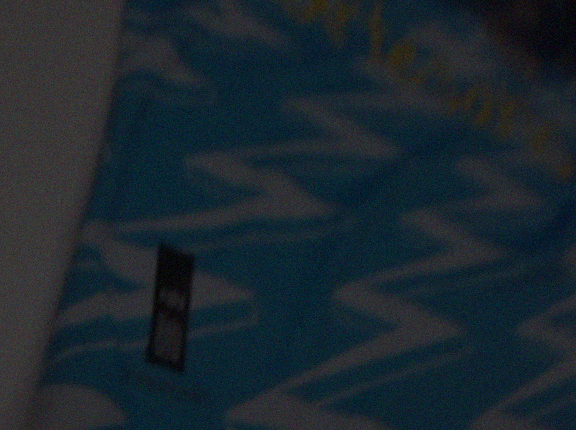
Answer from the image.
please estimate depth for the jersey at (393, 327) 0.357 metres
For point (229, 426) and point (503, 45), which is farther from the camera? Point (503, 45)
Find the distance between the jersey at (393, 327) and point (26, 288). 0.180 metres
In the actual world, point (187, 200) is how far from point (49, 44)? 0.086 metres
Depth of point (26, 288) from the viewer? 0.243 metres
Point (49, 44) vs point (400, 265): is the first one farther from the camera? Nope
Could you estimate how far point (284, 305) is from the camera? 0.317 metres
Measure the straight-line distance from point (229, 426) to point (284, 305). 0.067 metres
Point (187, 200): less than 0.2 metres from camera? Nope
